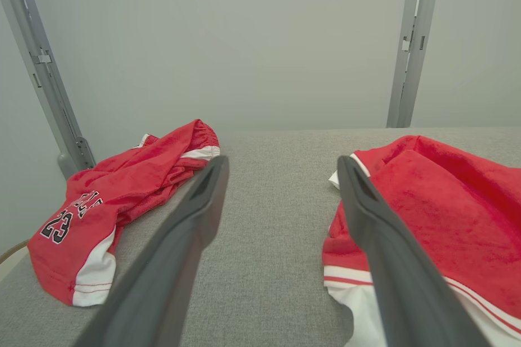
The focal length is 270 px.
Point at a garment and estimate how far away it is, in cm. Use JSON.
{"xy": [132, 182], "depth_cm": 32.4}
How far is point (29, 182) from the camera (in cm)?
63.4
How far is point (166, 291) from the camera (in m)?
0.06
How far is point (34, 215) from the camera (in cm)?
63.9
